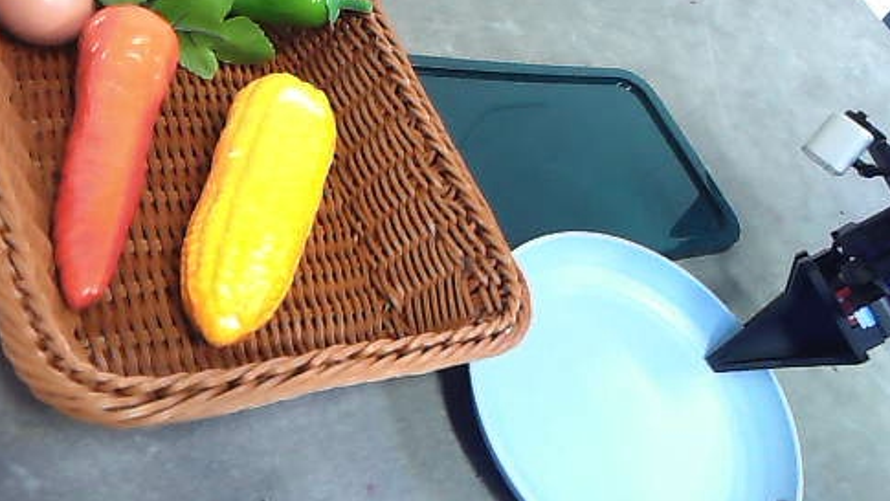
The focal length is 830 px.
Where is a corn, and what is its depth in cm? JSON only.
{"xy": [255, 206], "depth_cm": 32.6}
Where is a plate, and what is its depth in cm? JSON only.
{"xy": [635, 421], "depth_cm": 44.2}
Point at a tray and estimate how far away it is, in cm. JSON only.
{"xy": [569, 144], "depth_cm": 55.1}
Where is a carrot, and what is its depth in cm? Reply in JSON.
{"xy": [112, 144], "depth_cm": 32.5}
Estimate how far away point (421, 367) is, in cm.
32.7
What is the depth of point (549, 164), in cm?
52.9
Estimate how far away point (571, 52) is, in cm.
62.3
